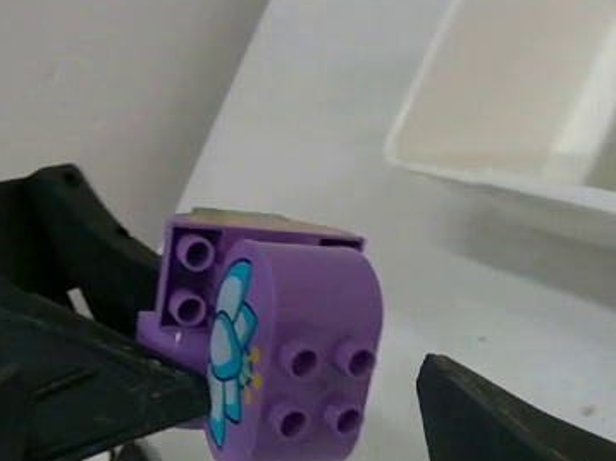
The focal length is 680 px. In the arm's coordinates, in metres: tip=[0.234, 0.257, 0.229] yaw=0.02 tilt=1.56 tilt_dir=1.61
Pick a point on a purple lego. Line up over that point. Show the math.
Purple lego: at (269, 301)
Going straight down, the gripper lands at: (323, 411)
Error right in the image ~ 0.005 m (as if seen from straight overhead; perspective puts the point's pixel left of the landing spot)
Error up in the image ~ 0.019 m
Image right, in the arm's axes = (cos(yaw), sin(yaw)) = (cos(0.02), sin(0.02)) = (1.000, 0.020)
Image up, in the arm's axes = (-sin(yaw), cos(yaw)) = (-0.020, 1.000)
Move = error right * image right + error up * image up = 0.005 * (1.000, 0.020) + 0.019 * (-0.020, 1.000) = (0.005, 0.019) m
Target = tip + move = (0.234, 0.257) + (0.005, 0.019) = (0.239, 0.276) m
Length of the move = sqrt(0.005**2 + 0.019**2) = 0.01965 m
Lined up to begin with (within 0.02 m)? 0.01965 < 0.02, so yes
